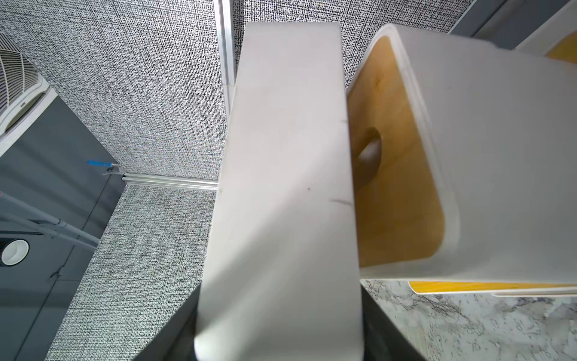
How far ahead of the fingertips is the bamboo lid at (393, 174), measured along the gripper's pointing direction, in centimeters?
Around 2.2cm.
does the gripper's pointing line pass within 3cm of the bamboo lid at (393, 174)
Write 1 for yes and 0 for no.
0
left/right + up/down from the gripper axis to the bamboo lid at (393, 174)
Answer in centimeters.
Right: 5.2cm, up: 4.6cm.
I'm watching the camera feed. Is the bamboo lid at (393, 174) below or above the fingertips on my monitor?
Above.
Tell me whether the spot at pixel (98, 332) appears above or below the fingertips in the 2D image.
Below.
